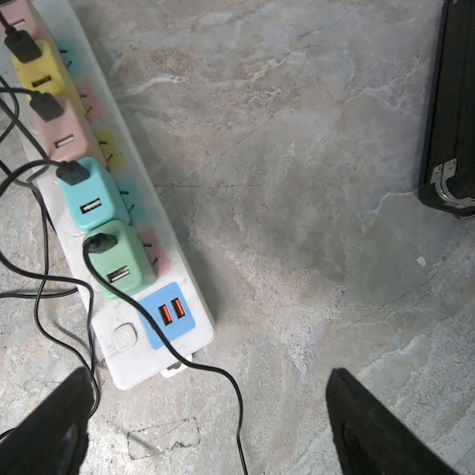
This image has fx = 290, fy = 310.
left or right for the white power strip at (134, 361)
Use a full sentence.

In this image, the white power strip at (134, 361) sits on the gripper's left.

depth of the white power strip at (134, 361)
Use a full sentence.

The depth at the white power strip at (134, 361) is 20.0 centimeters.

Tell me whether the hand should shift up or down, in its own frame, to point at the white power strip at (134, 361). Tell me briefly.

The gripper should go down.

